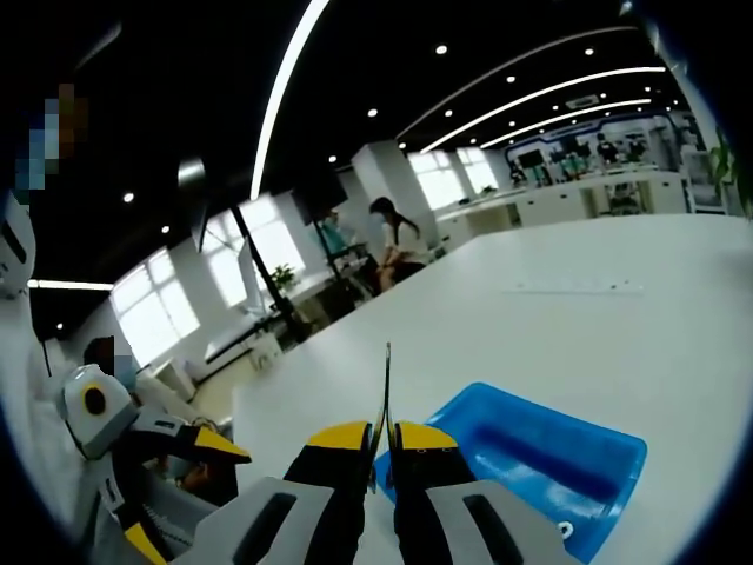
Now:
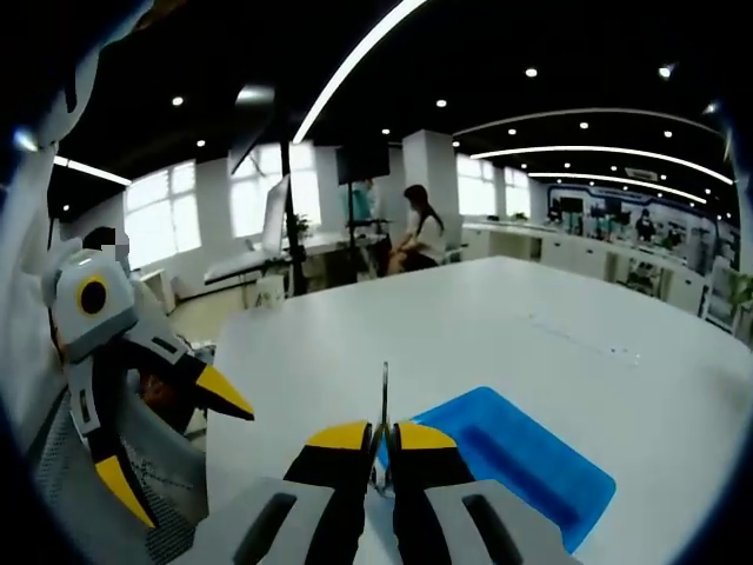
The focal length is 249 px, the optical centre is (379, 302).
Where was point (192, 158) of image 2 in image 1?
[162, 245]
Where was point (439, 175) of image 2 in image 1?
[398, 181]
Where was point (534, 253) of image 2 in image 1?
[514, 219]
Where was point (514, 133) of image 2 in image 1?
[451, 114]
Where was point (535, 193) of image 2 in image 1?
[494, 162]
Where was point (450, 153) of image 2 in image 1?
[400, 157]
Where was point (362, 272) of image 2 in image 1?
[360, 299]
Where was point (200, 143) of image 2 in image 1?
[165, 229]
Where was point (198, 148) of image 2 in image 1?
[165, 235]
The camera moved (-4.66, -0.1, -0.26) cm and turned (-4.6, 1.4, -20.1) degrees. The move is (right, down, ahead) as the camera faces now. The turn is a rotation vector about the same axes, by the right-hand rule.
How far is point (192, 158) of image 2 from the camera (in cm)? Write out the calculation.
Same point in image 1: (162, 245)
Lens distortion: too large to triangulate
Depth: about 272.1 cm
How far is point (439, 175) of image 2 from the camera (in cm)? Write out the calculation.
Same point in image 1: (398, 181)
Lens distortion: too large to triangulate
Depth: about 370.5 cm
